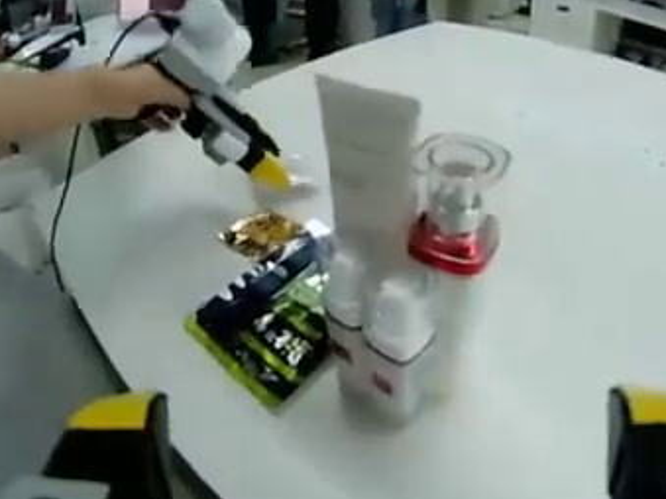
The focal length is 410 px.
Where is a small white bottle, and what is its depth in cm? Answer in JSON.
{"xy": [399, 323], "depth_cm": 17.7}
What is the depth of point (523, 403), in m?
0.240
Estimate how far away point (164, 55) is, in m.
0.296
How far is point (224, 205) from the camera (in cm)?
42.5
